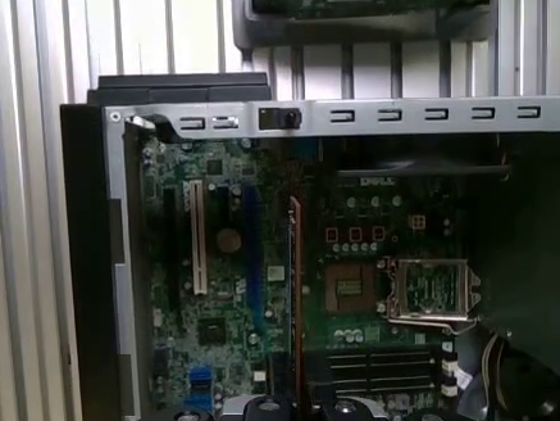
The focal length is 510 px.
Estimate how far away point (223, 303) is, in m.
0.400
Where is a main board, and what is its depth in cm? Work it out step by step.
Location: (226, 313)
Edges: (149, 275), (462, 279)
Size in pixels = sqrt((462 - 149)**2 + (279 - 275)**2) = 313 px
Actual size ~ 24.2 cm
Depth = focal length * actual size / size in pixels = 510 * 24.2 / 313 = 39.4 cm
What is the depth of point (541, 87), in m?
0.406
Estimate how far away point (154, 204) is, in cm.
38.9
